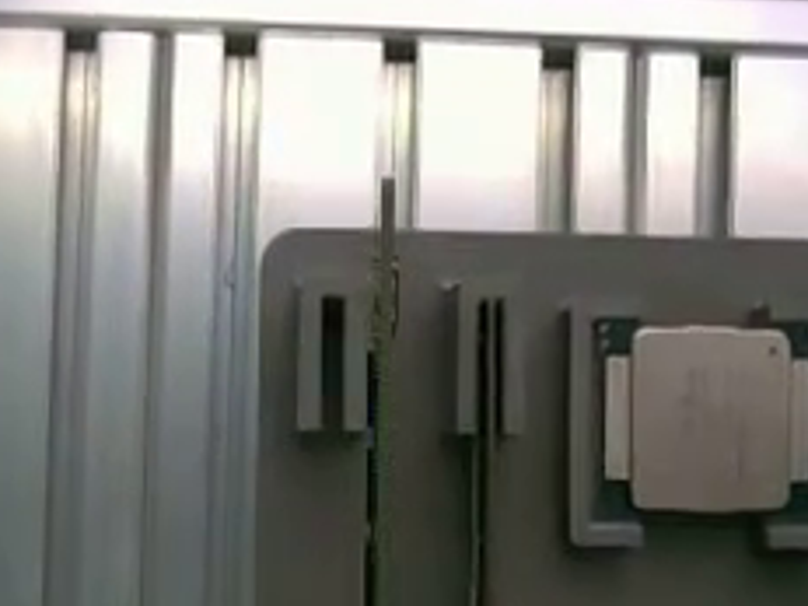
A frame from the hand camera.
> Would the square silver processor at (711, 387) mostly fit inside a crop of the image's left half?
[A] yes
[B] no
B
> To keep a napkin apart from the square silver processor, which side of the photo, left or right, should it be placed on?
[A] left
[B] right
A
